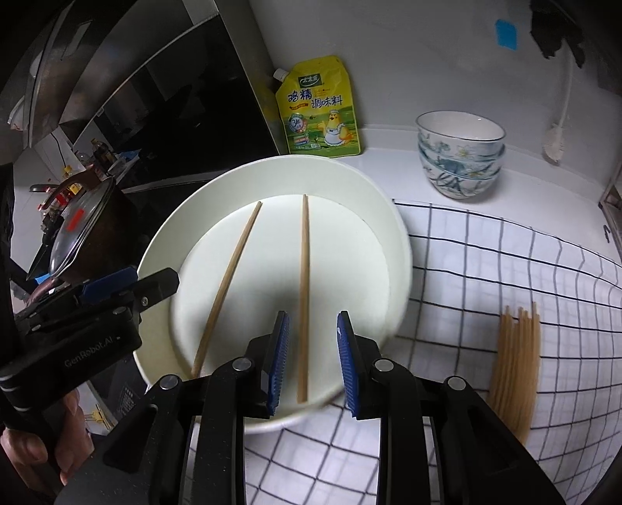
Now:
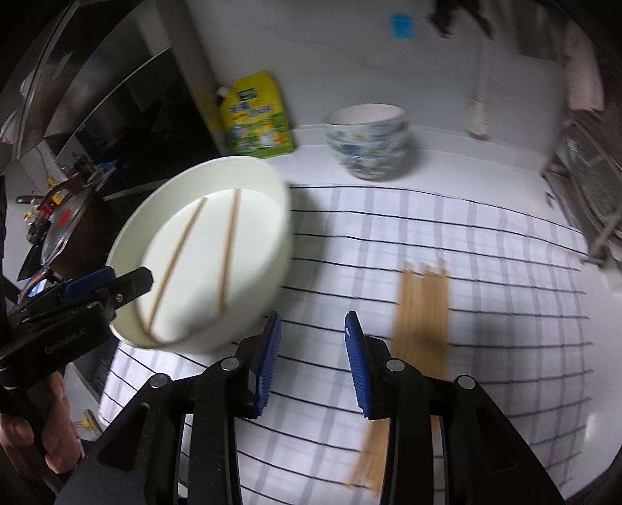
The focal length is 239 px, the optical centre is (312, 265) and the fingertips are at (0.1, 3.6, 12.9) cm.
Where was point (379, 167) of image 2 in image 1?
[474, 189]
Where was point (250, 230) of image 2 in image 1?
[329, 250]
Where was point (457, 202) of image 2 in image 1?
[547, 239]
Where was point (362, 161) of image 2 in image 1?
[459, 180]
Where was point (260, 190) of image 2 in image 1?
[334, 199]
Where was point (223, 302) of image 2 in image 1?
[305, 337]
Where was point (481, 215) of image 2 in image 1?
[565, 254]
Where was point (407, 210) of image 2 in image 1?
[504, 244]
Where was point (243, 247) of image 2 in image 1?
[320, 270]
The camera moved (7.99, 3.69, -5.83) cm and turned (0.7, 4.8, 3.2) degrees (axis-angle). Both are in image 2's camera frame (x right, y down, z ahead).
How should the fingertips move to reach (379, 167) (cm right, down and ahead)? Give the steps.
In image 1: (474, 189)
Lens distortion: too large to triangulate
Depth ≈ 30.9 cm
Right of the camera ≈ 9.4 cm
Down from the camera ≈ -13.8 cm
From the fingertips = (right, down, depth) − fingertips = (9.4, -13.8, 30.9) − (0.1, 3.6, 12.9) = (9.3, -17.4, 18.0) cm
Is that point where the fingertips would close? no
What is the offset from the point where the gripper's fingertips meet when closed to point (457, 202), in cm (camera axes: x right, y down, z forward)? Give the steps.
In image 1: (547, 239)
Lens distortion: too large to triangulate
Depth ≈ 26.1 cm
Right of the camera ≈ 18.8 cm
Down from the camera ≈ -8.0 cm
From the fingertips = (right, down, depth) − fingertips = (18.8, -8.0, 26.1) − (0.1, 3.6, 12.9) = (18.7, -11.6, 13.2) cm
Is that point where the fingertips would close? no
